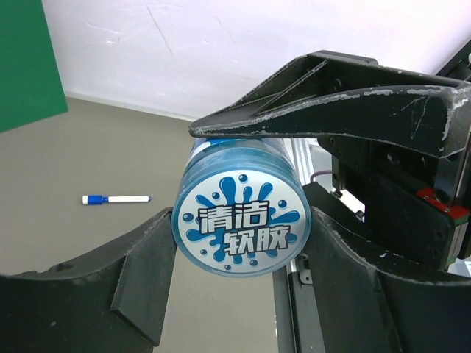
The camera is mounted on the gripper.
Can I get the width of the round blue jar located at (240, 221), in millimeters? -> About 61 millimeters, judging by the image.
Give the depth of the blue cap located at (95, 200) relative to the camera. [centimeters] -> The depth is 48.9 centimeters.
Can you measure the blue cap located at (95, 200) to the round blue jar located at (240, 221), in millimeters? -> Estimated: 435 millimeters.
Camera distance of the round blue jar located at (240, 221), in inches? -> Somewhere near 5.2 inches.
